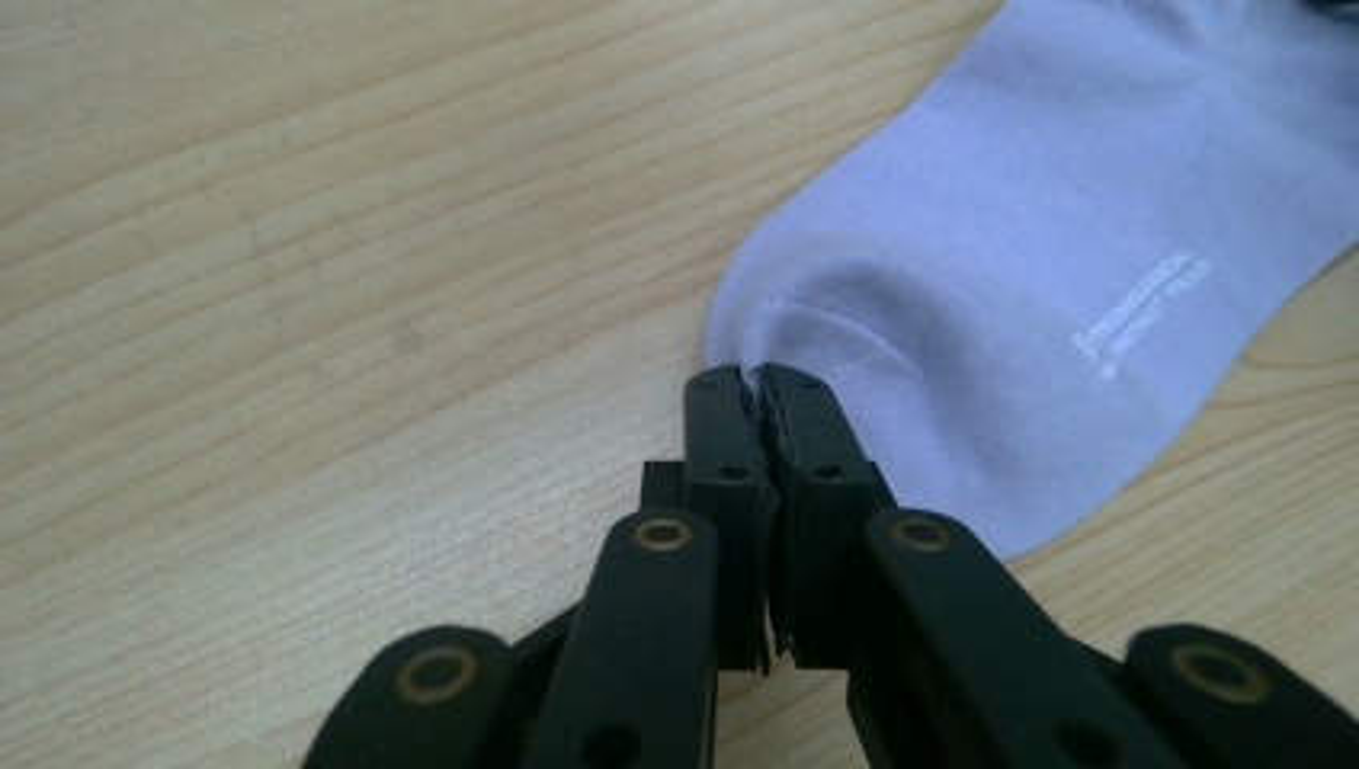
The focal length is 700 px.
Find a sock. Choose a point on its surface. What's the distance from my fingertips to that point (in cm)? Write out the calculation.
Where the fingertips would meet: at (739, 431), depth: about 11.4 cm
Sock: at (1020, 277), depth: about 12.3 cm
Ahead = object depth - fingertip depth = 12.3 - 11.4 = 0.9 cm
Right of the fingertips: about 5.1 cm
Down from the fingertips: about -2.7 cm
Straight-line distance = sqrt(ahead^2 + right^2 + down^2) = sqrt(0.9^2 + 5.1^2 + (-2.7)^2) = 5.8 cm
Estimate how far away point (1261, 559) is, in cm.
12.3
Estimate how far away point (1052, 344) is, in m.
0.117
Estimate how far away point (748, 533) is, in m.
0.078
